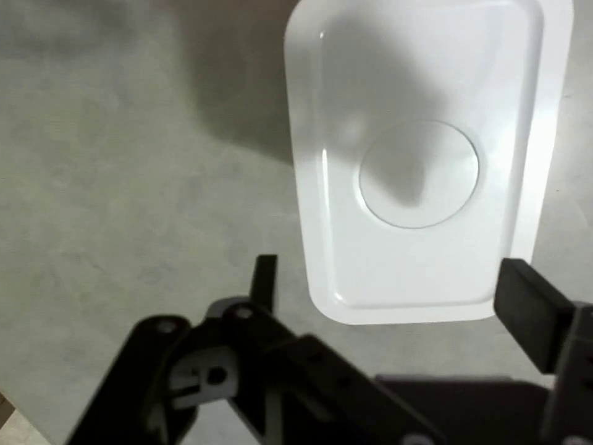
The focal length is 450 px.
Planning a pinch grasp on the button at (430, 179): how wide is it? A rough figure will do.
5 cm.

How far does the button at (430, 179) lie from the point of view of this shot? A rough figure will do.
20 cm.

